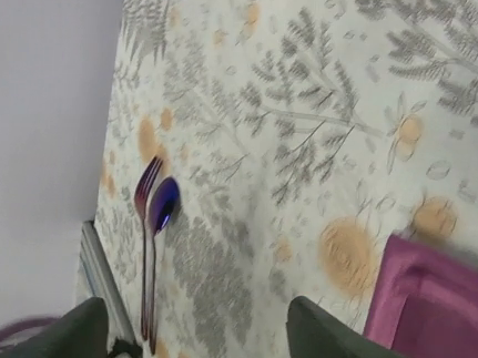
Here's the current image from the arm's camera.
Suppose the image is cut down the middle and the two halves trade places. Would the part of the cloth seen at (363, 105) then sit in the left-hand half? yes
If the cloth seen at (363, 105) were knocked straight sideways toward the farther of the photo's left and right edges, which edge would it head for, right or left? left
